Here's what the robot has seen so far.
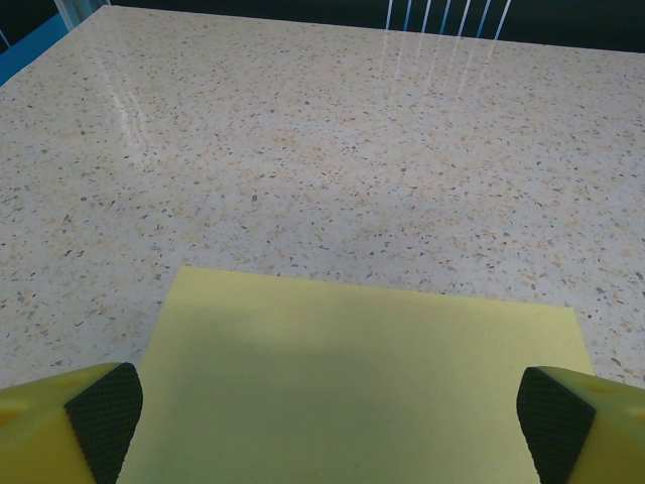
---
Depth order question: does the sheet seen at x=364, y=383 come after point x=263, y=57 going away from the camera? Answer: no
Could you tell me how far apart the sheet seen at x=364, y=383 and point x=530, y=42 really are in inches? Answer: 15.8 inches
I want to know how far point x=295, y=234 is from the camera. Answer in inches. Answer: 8.5 inches
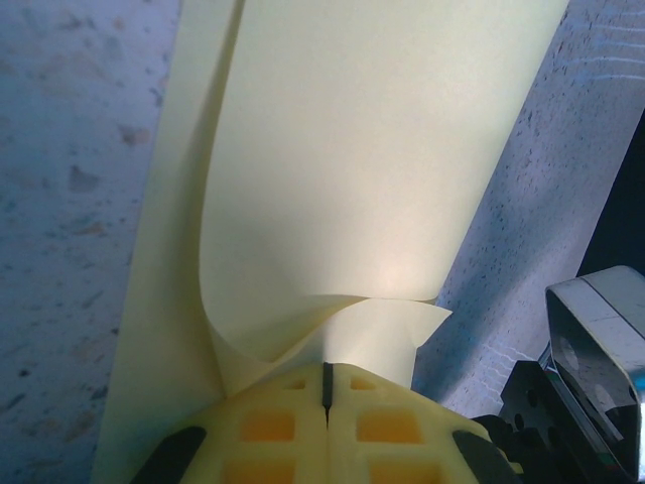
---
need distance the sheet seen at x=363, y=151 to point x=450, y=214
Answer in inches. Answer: 2.1 inches
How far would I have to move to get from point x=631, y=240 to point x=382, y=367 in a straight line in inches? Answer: 22.1 inches
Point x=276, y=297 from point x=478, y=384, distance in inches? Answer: 8.9 inches
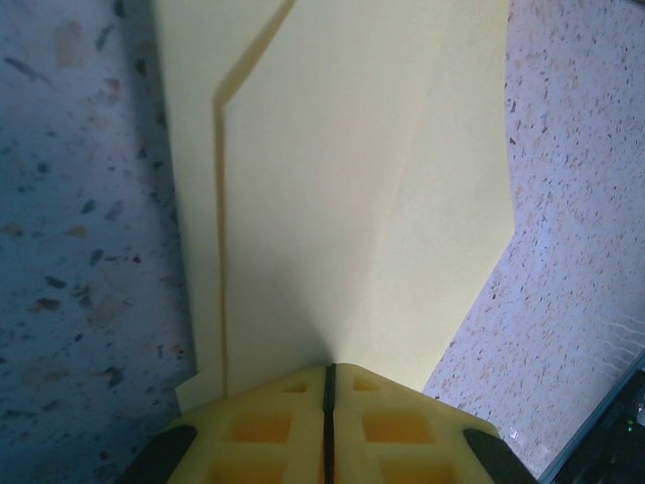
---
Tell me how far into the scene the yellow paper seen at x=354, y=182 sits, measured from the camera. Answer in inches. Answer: 3.3 inches
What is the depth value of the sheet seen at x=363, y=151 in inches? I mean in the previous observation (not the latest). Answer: 3.0 inches
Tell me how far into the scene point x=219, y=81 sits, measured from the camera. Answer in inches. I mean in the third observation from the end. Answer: 12.4 inches
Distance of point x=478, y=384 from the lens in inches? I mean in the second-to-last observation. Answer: 9.9 inches
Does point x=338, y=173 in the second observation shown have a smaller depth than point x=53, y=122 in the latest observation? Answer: no
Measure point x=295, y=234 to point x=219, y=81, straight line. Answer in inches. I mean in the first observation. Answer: 6.9 inches
